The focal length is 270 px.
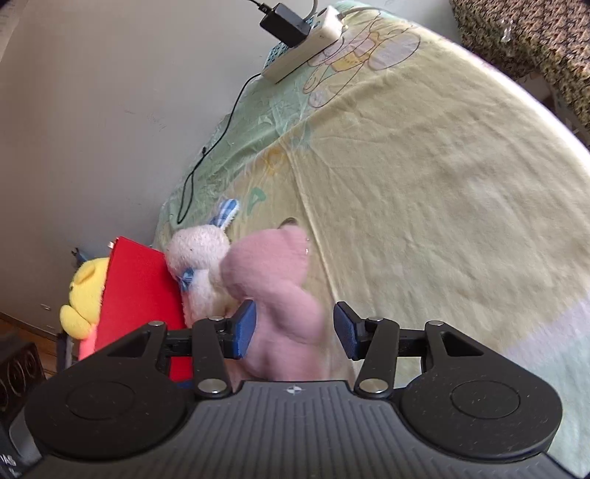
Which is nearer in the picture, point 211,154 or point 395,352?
point 395,352

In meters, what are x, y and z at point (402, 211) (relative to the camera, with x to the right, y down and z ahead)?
(0.067, -0.018, 0.165)

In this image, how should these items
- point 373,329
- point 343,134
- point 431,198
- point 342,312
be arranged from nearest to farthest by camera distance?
1. point 373,329
2. point 342,312
3. point 431,198
4. point 343,134

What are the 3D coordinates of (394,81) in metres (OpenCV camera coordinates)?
(0.089, -0.142, 0.206)

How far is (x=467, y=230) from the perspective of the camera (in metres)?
0.13

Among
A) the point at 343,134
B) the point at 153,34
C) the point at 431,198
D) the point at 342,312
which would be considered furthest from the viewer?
the point at 153,34

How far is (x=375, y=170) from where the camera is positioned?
7.65 inches

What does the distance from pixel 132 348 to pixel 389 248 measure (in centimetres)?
14.6

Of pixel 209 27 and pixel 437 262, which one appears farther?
pixel 209 27

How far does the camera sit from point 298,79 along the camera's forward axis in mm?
363

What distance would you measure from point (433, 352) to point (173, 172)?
779 millimetres

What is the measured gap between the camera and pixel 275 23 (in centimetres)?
30.2

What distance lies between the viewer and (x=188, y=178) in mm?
632

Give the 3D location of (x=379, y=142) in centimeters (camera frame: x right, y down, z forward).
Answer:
(6.6, -7.6, 20.0)

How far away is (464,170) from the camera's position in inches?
5.42

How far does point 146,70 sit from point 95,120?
204 millimetres

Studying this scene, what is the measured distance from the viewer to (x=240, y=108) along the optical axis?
0.53m

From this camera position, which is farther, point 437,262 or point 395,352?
point 437,262

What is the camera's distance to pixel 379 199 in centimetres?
18.2

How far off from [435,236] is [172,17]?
2.009ft

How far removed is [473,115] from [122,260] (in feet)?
1.22

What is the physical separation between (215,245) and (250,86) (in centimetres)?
40.6

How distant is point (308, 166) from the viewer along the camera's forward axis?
0.860ft
